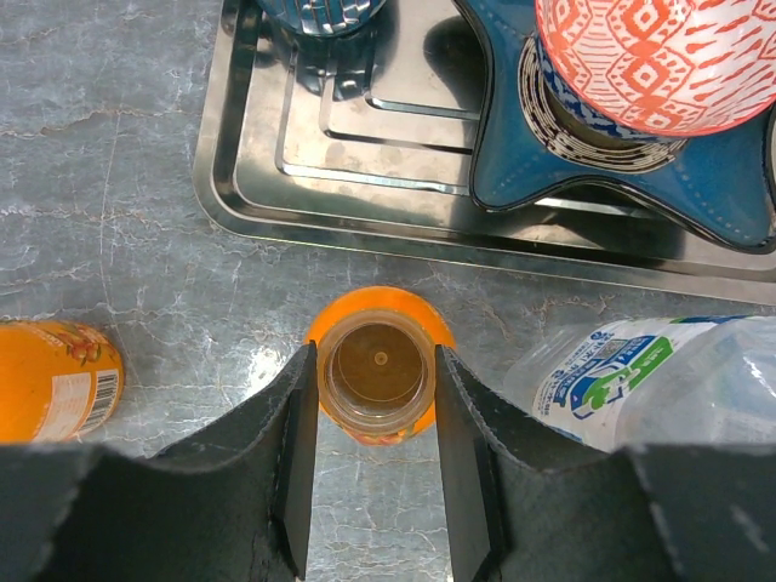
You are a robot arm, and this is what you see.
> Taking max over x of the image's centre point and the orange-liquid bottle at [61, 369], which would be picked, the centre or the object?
the centre
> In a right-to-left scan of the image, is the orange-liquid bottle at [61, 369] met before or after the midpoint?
after
